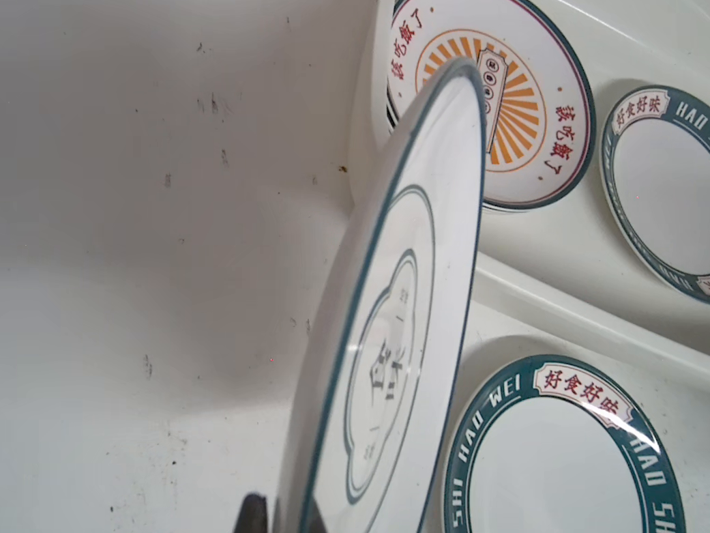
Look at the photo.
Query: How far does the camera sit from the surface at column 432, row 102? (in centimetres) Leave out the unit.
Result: 13.0
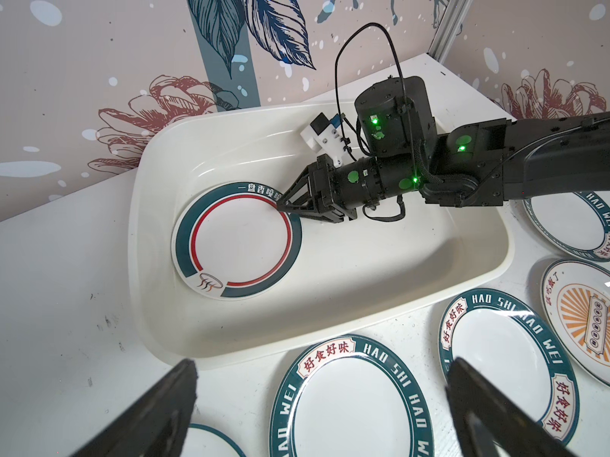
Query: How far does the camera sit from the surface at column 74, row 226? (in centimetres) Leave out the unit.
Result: 39.6
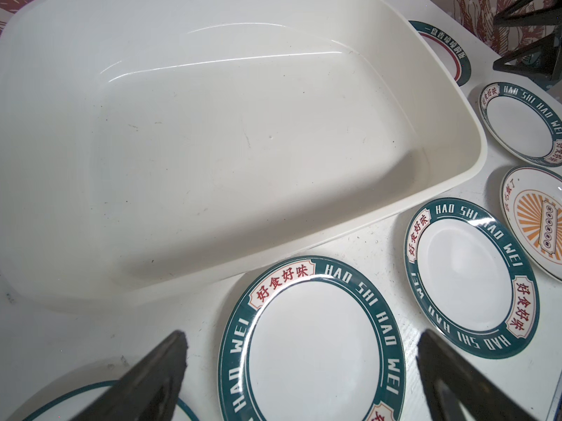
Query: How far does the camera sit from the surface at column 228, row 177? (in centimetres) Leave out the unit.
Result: 29.8
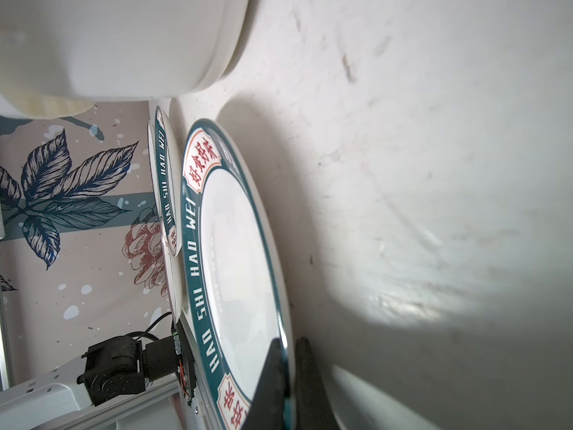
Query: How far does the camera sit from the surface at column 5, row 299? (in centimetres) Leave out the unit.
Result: 59.4
